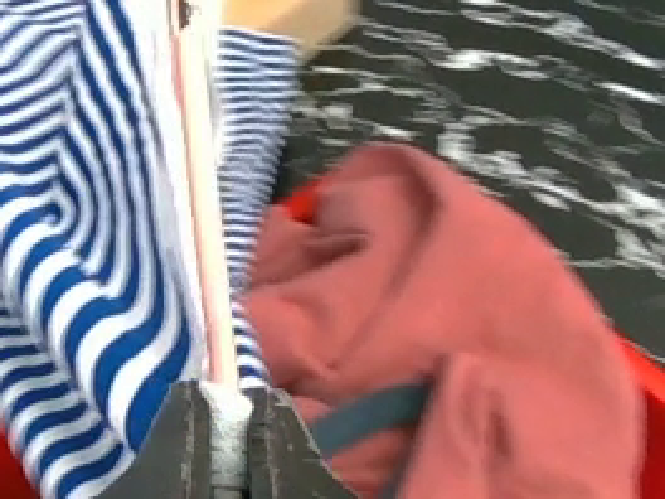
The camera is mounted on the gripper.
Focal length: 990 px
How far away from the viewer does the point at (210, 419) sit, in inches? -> 4.9
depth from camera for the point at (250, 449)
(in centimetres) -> 11.4
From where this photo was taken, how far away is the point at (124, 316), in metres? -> 0.185
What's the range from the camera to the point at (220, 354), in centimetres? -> 13.7
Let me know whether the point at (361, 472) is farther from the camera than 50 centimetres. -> no
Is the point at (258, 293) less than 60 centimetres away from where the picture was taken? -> yes
